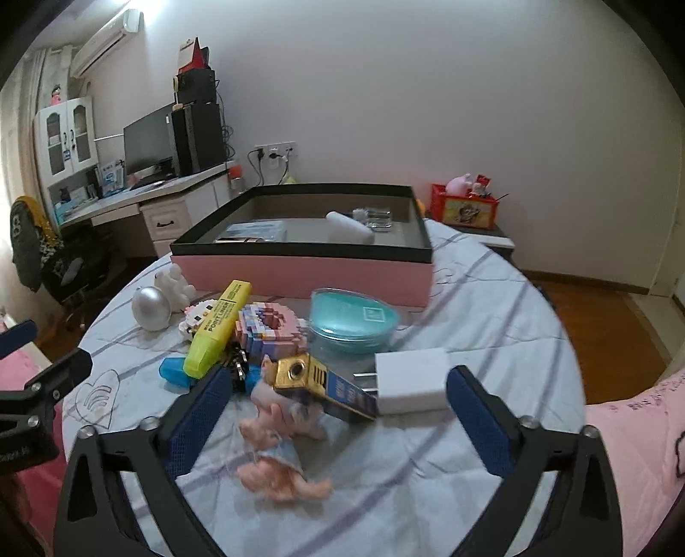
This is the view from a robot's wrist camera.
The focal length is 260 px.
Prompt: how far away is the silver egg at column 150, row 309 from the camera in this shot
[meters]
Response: Close to 0.211 meters.

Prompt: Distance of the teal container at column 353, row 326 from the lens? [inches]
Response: Close to 7.2 inches.

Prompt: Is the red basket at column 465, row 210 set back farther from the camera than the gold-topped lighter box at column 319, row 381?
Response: Yes.

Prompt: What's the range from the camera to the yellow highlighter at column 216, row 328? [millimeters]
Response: I'd say 183 millimeters.

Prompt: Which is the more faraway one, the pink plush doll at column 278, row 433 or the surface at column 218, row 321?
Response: That's the surface at column 218, row 321.

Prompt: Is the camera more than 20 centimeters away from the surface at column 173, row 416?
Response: No.

